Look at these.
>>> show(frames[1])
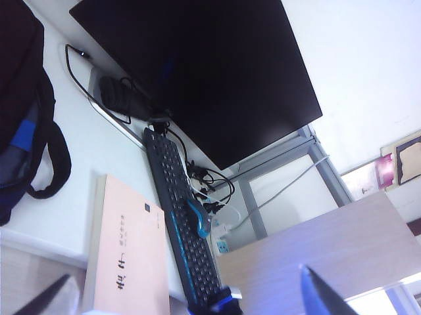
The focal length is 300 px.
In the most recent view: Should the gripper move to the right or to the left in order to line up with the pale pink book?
left
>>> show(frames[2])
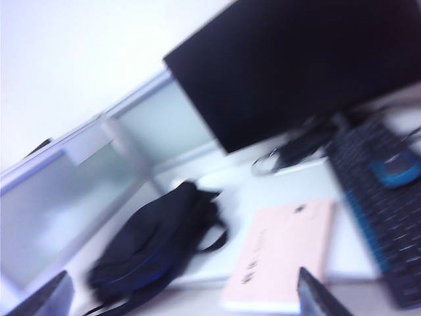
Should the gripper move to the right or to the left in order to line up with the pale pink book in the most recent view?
right
